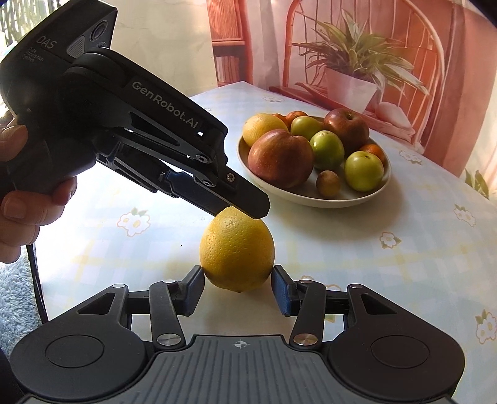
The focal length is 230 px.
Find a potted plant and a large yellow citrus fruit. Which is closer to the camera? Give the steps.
Potted plant: at (359, 62), depth ≈ 36.8 cm
Large yellow citrus fruit: at (237, 244), depth ≈ 12.5 cm
Compare the depths: 12.5 < 36.8
Closer to the camera: large yellow citrus fruit
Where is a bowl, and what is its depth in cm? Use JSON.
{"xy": [311, 199], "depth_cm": 20.2}
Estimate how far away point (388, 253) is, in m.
0.184
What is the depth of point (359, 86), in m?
0.406
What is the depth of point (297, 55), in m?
0.476
